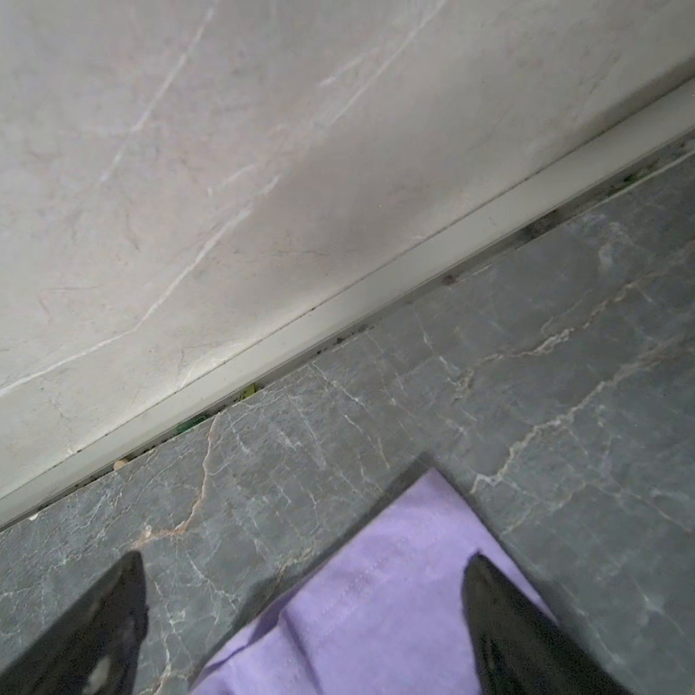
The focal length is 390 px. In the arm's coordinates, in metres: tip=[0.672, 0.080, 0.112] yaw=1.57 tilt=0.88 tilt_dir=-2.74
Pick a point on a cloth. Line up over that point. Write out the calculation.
Cloth: pixel (366, 631)
Going straight down, the gripper lands at: (386, 532)
Gap right in the picture ≈ -0.012 m
Gap up in the picture ≈ -0.038 m
Picture right, in the arm's axes = (cos(yaw), sin(yaw)) = (cos(1.57), sin(1.57)) = (0.001, 1.000)
Picture up, in the arm's axes = (-sin(yaw), cos(yaw)) = (-1.000, 0.001)
Move = gap right × picture right + gap up × picture up = -0.012 × (0.001, 1.000) + (-0.038) × (-1.000, 0.001) = (0.038, -0.012) m
New position = tip + move = (0.672, 0.080) + (0.038, -0.012) = (0.710, 0.068) m
Distance to move = √(0.038² + (-0.012)²) = 0.040 m
Lined up to begin with (within 0.02 m)? 0.040 ≥ 0.02, so no
